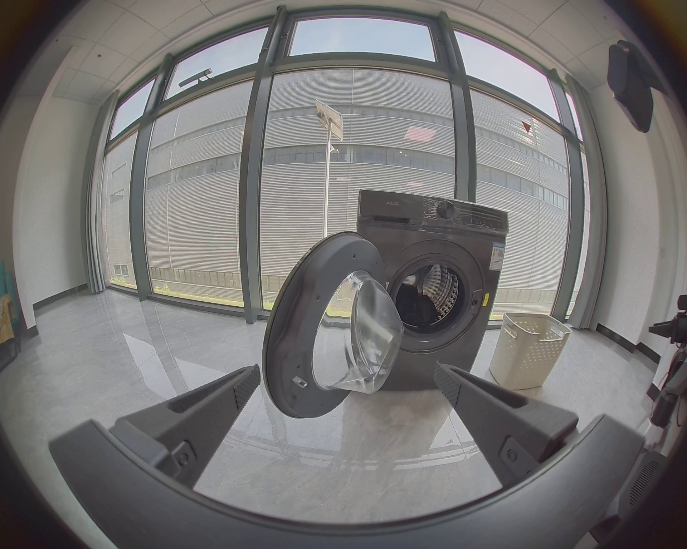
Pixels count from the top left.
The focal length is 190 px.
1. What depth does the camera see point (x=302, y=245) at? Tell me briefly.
Depth: 126.4 centimetres.
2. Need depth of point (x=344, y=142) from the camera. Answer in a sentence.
It's about 108.5 centimetres away.
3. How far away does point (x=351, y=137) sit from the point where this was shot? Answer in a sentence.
The camera is 107.5 centimetres from point (x=351, y=137).
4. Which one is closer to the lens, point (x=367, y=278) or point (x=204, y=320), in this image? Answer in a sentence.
I'd say point (x=367, y=278).
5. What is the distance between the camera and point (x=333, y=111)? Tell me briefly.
Estimated at 100.9 centimetres.
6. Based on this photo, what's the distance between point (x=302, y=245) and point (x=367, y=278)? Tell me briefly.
About 93.1 centimetres.
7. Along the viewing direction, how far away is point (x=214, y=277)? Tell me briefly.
About 136.4 centimetres.
